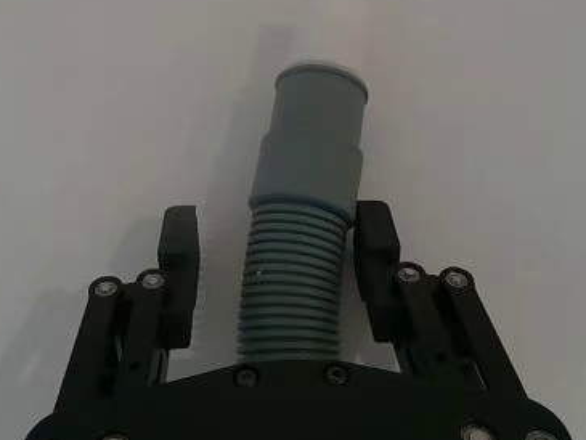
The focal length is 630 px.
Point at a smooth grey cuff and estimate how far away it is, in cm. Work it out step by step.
Location: (318, 114)
Edge pixels: (266, 130), (359, 145)
Size in the image = sqrt((359 - 266)**2 + (145 - 130)**2) = 94 px
Real size ~ 2.5 cm
Distance = focal length * real size / size in the image = 630 * 2.5 / 94 = 16.8 cm
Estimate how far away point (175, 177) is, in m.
0.181
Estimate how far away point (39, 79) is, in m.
0.194
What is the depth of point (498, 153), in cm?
18.5
